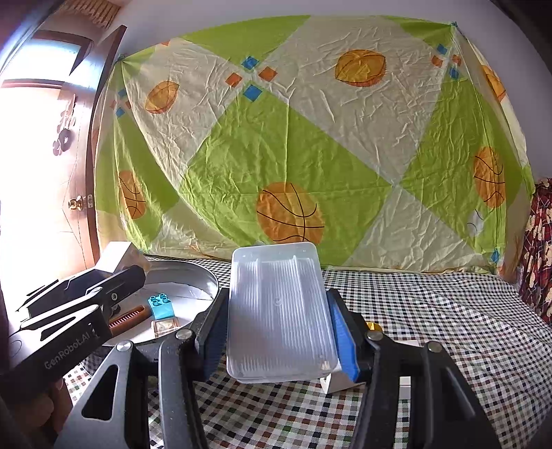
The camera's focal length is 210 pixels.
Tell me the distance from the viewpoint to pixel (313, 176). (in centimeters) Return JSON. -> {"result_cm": 44.9}
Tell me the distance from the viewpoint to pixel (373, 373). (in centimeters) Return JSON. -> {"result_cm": 5.0}
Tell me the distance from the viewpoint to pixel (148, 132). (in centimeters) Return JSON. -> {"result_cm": 52.2}
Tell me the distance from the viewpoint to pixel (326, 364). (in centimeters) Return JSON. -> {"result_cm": 7.8}
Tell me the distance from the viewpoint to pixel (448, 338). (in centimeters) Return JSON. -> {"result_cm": 19.8}
